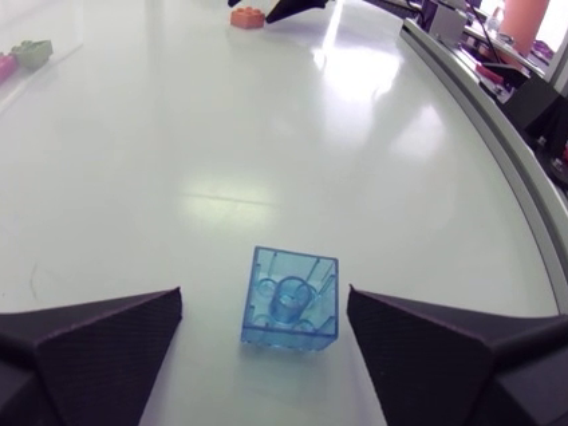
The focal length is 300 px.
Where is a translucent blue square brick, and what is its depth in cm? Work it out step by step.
Position in the image: (292, 295)
Endpoints: (287, 347), (301, 253)
Size in pixels = sqrt((301 - 287)^2 + (347 - 253)^2) = 95 px
True size ≈ 3.5 cm
Distance = focal length * true size / size in pixels = 300 * 3.5 / 95 = 11.1 cm
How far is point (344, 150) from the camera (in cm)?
19.3
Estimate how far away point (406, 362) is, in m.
0.066
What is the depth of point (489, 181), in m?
0.202
